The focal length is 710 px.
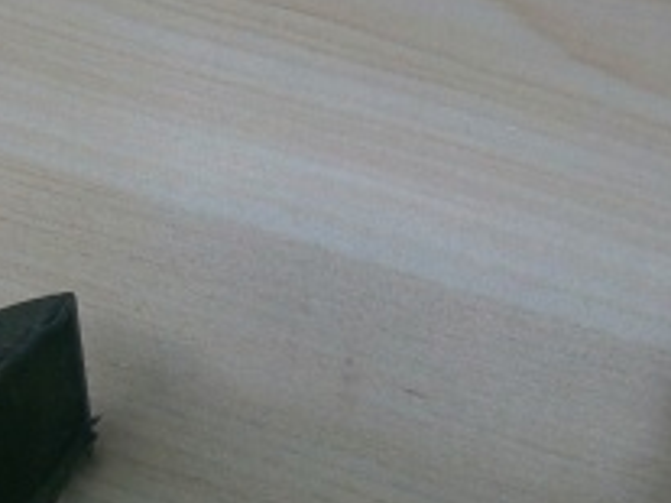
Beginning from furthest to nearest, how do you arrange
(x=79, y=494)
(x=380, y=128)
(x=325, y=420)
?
(x=380, y=128), (x=325, y=420), (x=79, y=494)

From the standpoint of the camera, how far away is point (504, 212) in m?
0.147

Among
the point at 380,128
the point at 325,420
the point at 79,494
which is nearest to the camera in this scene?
the point at 79,494

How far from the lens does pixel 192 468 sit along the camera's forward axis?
123 mm

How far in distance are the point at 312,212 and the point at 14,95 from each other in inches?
2.98

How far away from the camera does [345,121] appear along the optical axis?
0.159 meters

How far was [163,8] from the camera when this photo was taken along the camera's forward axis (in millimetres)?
177

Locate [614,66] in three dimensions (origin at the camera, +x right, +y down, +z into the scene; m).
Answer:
(0.066, -0.044, 0.166)

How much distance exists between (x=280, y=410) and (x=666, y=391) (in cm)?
7.1

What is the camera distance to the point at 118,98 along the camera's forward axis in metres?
0.163

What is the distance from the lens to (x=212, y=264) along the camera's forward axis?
142mm

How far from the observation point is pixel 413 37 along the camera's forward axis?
172 millimetres

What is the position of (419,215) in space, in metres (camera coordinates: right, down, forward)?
(0.018, -0.007, 0.147)

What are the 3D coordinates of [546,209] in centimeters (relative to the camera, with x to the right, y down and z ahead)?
(4.4, -0.9, 14.7)

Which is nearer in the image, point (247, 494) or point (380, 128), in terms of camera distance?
point (247, 494)

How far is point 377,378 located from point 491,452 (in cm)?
2.4

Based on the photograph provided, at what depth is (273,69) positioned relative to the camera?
0.167 meters

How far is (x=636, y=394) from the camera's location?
0.419 ft

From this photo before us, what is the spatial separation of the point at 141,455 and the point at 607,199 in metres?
0.106

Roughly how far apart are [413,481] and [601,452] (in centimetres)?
3.4

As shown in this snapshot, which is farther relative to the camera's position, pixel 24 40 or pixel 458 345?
pixel 24 40

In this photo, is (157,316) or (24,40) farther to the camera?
(24,40)
